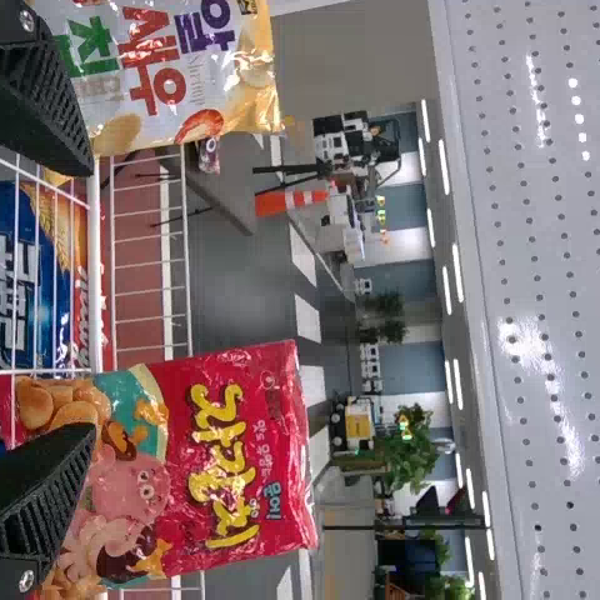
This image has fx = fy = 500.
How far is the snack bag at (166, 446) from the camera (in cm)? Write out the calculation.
Actual span ≈ 15.9 cm
Edges: (154, 364), (185, 571)
Span in pixels = √((185 − 154)² + (571 − 364)²) = 209 px
Depth = focal length × actual span / span in pixels = 500 × 15.9 / 209 = 38.0 cm
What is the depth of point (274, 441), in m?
0.401
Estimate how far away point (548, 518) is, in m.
0.357
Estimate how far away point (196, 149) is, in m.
1.250
